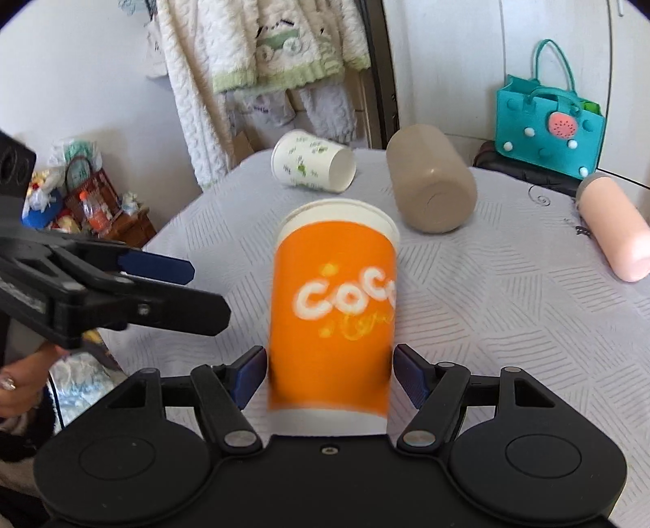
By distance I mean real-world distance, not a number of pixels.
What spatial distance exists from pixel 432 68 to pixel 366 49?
21.1 centimetres

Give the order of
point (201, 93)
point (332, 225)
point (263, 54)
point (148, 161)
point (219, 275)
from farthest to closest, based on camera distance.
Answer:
point (148, 161) > point (201, 93) > point (263, 54) > point (219, 275) > point (332, 225)

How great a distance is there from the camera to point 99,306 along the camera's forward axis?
0.08 m

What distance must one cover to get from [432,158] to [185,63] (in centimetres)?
86.5

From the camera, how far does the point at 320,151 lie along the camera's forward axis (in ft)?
1.00

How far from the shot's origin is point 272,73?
62.1 centimetres

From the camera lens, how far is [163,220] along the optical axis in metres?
1.34

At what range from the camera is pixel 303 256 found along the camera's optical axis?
15.2 cm

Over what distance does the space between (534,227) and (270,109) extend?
4.072ft

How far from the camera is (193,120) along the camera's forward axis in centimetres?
77.5

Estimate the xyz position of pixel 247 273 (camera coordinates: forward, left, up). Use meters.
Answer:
(0.276, 0.076, 0.009)

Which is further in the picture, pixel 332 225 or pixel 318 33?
pixel 318 33

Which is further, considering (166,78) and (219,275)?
(166,78)

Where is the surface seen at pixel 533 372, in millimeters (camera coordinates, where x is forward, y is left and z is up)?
(163, -138, -61)

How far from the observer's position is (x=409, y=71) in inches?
29.92

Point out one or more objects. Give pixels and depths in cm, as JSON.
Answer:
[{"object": "orange paper cup", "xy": [333, 317], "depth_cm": 13.4}]

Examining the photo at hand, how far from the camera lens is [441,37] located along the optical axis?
62.5 cm

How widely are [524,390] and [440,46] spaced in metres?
0.97
